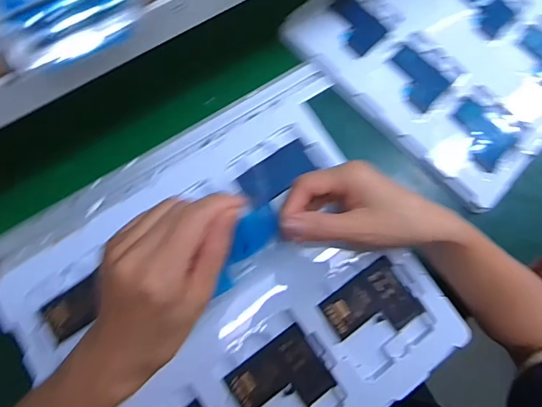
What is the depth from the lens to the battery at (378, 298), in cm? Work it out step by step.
Opposite edges: (335, 334), (402, 283)
True span across the view ≈ 7.6 cm
Apparent span = √((402 - 335)² + (334 - 283)²) = 84 px
Focal length ≈ 400 px
Depth = focal length × true span / apparent span = 400 × 7.6 / 84 = 36.2 cm
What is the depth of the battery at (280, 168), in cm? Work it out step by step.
Opposite edges: (243, 194), (306, 148)
True span across the view ≈ 7.6 cm
Apparent span = √((306 - 243)² + (194 - 148)²) = 78 px
Depth = focal length × true span / apparent span = 400 × 7.6 / 78 = 39.0 cm
